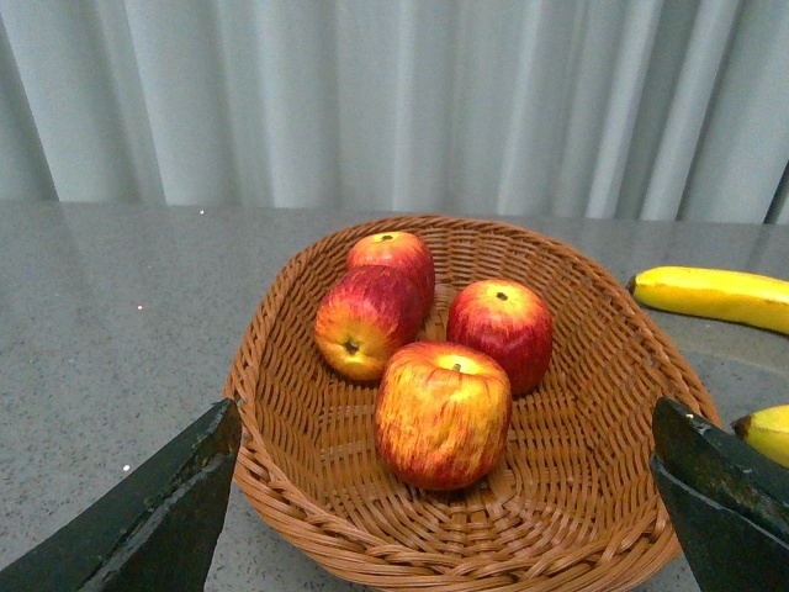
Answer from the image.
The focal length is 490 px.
would 7 inches of forward travel leave the gripper short of the basket at column 592, row 495
Format: JSON Answer: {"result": false}
Please say whether the basket at column 592, row 495 lies to the right of the robot's hand. Format: JSON Answer: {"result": true}
